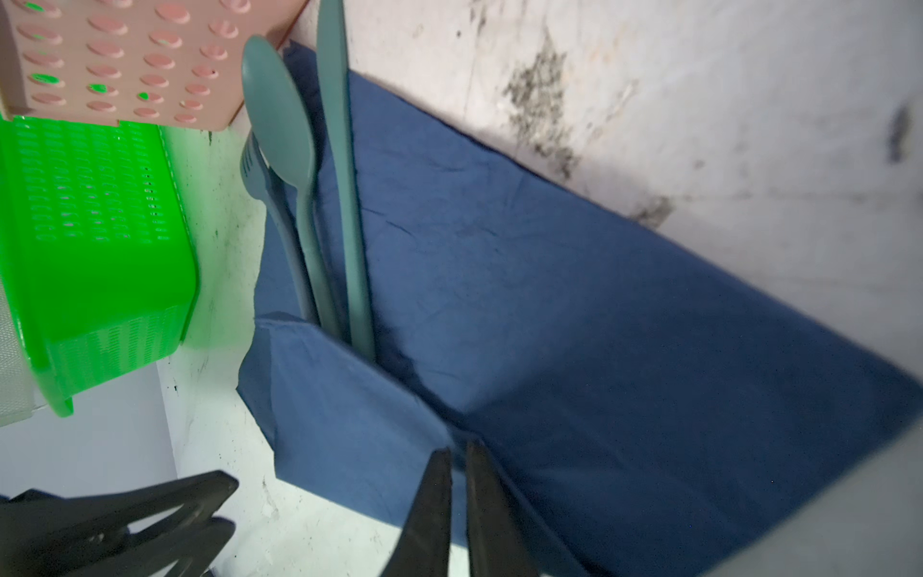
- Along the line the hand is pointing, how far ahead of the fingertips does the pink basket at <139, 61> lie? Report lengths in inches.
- 3.7 in
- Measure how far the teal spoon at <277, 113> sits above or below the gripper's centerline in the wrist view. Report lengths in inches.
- up 3.3 in
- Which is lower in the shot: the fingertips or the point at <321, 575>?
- the point at <321, 575>
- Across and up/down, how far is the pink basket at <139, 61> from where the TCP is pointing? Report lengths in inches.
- left 4.9 in, up 4.0 in
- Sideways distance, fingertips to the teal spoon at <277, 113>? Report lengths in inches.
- left 2.6 in
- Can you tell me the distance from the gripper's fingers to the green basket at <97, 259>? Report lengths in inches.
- 11.5 in
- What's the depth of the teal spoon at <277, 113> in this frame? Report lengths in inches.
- 4.9 in
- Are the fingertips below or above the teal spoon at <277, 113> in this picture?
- below
